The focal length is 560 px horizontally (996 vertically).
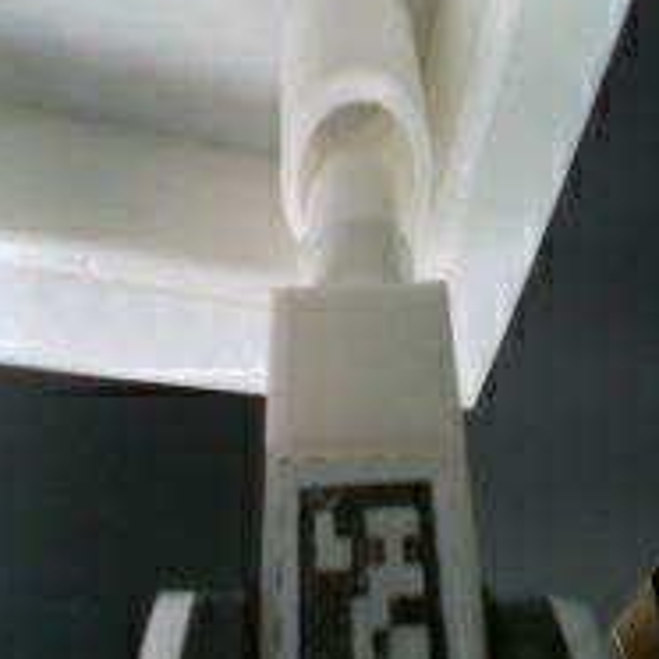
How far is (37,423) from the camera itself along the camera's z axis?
7.94 inches

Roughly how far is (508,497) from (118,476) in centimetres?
16.0

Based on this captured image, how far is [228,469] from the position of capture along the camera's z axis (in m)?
0.22

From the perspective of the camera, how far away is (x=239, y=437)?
0.21 m

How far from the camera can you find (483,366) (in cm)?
15.4

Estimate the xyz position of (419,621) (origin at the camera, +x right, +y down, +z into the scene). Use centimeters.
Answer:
(1.2, 2.1, 7.2)

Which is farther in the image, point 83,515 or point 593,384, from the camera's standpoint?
point 83,515

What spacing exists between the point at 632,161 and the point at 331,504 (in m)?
0.13

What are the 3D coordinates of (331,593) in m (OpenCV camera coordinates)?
(0.000, 0.019, 0.073)

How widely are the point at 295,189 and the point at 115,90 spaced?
0.180 feet

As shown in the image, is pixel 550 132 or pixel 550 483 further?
pixel 550 483

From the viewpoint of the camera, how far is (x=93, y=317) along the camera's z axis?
0.454 feet

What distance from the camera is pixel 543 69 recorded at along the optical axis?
112 mm

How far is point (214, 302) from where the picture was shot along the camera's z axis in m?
0.14

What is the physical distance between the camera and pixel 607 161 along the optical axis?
161mm

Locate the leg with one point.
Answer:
(370, 476)

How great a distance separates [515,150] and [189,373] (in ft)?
0.28

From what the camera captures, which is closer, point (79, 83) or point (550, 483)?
point (79, 83)
